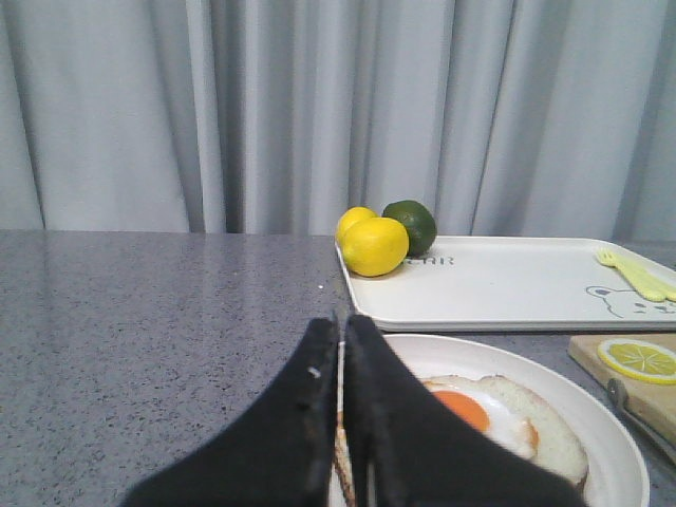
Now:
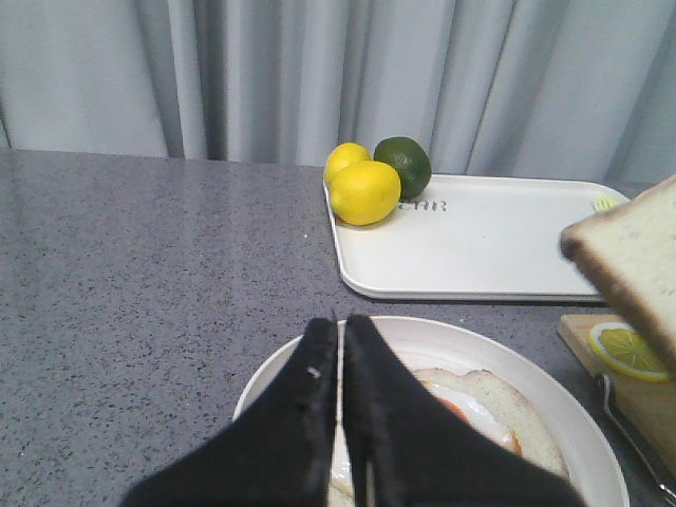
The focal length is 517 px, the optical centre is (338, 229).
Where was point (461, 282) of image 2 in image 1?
[471, 317]
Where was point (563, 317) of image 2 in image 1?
[572, 338]
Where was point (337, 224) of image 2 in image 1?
[350, 275]
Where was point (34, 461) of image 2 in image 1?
[68, 462]
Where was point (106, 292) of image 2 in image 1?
[134, 332]
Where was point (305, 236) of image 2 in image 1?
[320, 286]
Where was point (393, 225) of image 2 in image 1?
[403, 276]
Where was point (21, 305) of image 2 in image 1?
[56, 344]
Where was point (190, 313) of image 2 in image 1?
[214, 346]
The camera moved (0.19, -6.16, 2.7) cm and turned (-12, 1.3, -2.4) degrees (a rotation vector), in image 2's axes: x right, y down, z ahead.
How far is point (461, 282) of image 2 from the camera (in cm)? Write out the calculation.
Match in image 1: (471, 317)
Lens distortion: small
Without the rotation = (471, 317) rotated by (12, -1.3, 2.4) degrees = (455, 213)
Shift in y = 213 - 282 = -69 px
Pixels from centre = 213 - 229 = -16 px
Depth = (focal length * move down - pixels from centre * move ahead) / shift = (517 * (-6.16) - (-16) * 2.7) / (-69) = (-3184.72 - (-43.2)) / (-69) = -3141.52 / (-69) = 45.5 cm
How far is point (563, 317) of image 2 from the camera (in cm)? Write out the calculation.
Match in image 1: (572, 338)
Lens distortion: small
Without the rotation = (572, 338) rotated by (12, -1.3, 2.4) degrees = (550, 237)
Shift in y = 237 - 317 = -80 px
Pixels from centre = 237 - 229 = 8 px
Depth = (focal length * move down - pixels from centre * move ahead) / shift = (517 * (-6.16) - 8 * 2.7) / (-80) = (-3184.72 - 21.6) / (-80) = -3206.32 / (-80) = 40.1 cm
